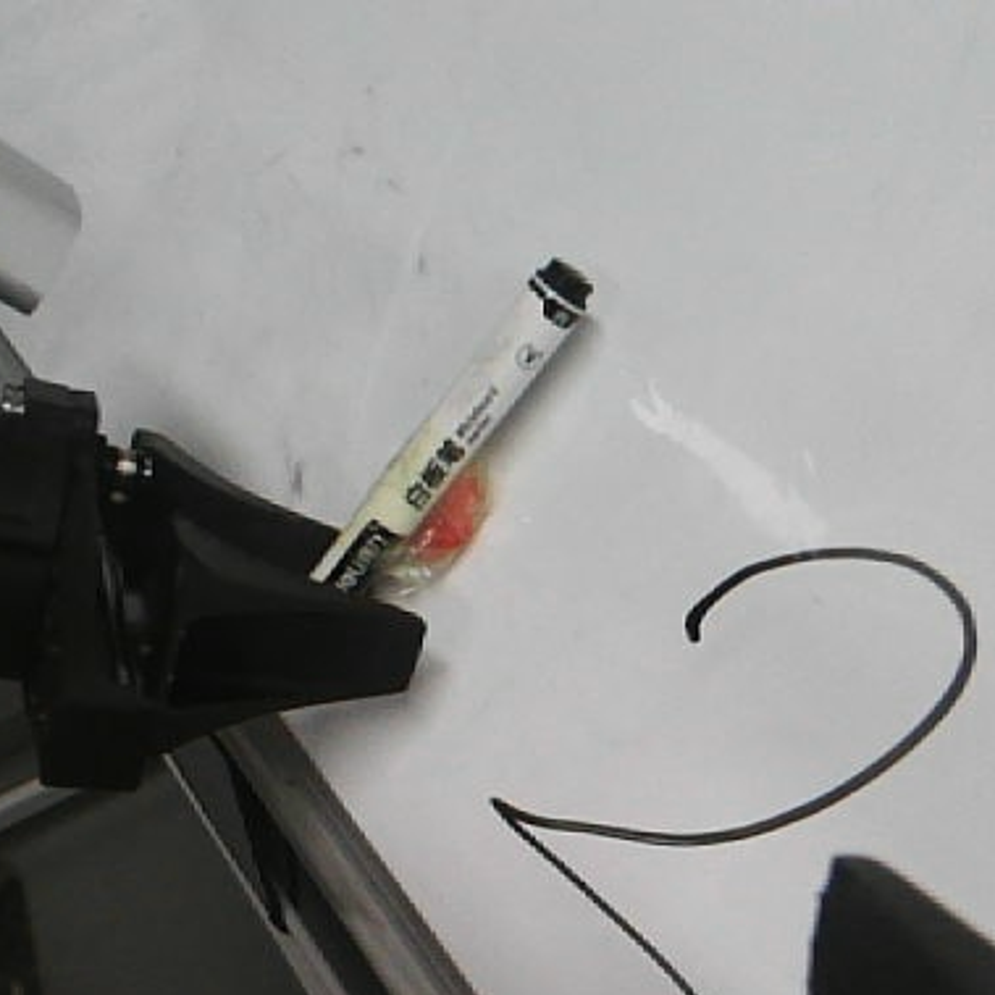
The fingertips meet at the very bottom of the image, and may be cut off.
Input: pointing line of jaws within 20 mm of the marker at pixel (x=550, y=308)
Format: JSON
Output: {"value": false}
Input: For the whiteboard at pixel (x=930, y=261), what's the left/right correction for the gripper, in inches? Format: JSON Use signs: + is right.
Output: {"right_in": 4.2}
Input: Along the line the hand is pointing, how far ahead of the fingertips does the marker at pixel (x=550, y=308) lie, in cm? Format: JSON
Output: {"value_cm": 22.8}
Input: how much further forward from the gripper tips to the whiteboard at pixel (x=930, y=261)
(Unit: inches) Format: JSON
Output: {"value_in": 7.2}
